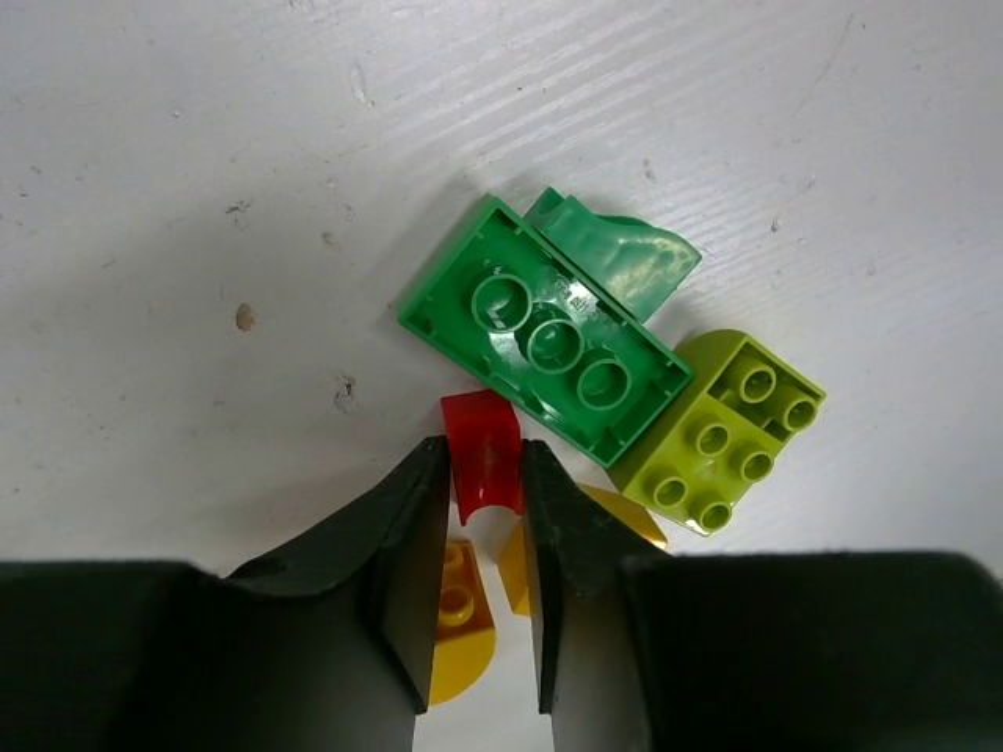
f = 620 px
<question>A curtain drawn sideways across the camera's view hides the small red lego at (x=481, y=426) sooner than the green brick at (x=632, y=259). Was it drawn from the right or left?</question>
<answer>left</answer>
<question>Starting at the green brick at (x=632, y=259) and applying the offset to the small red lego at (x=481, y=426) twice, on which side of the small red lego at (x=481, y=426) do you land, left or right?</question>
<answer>left</answer>
